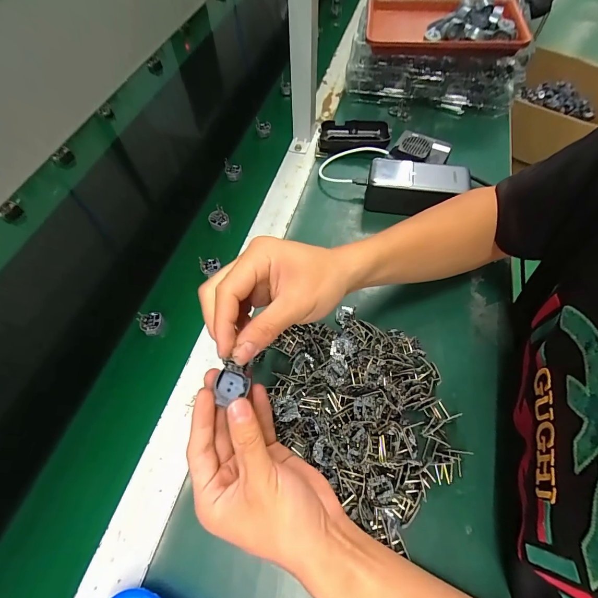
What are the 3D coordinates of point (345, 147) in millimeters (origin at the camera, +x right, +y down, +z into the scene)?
(72, -235, 513)

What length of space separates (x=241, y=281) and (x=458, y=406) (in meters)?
0.268

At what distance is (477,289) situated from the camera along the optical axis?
0.409 m

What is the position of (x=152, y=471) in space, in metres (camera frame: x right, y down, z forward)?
(-0.142, 0.167, 0.319)

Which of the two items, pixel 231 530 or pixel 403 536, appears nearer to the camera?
pixel 231 530

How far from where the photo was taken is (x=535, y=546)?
225mm

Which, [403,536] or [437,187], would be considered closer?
[403,536]

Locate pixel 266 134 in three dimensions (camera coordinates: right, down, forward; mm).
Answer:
(-56, -284, 571)

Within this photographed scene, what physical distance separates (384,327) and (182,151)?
1.007 metres

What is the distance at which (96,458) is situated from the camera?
1.205ft

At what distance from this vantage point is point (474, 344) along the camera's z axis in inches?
14.76

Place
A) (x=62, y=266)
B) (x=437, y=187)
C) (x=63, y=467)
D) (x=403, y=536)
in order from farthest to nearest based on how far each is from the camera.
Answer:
(x=62, y=266), (x=437, y=187), (x=63, y=467), (x=403, y=536)

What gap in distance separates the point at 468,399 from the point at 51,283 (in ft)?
2.842

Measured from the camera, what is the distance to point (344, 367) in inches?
13.52

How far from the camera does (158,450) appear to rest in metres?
0.327

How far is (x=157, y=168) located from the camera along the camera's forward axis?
114.7 centimetres

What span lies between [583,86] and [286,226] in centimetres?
157.8

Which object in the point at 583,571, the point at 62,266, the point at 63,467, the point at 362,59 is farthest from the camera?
the point at 62,266

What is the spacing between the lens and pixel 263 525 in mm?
210

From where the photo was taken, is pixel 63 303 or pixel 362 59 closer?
pixel 362 59

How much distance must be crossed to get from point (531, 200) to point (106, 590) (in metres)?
0.503

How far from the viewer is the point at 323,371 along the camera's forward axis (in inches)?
13.30

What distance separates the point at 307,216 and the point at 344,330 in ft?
0.620
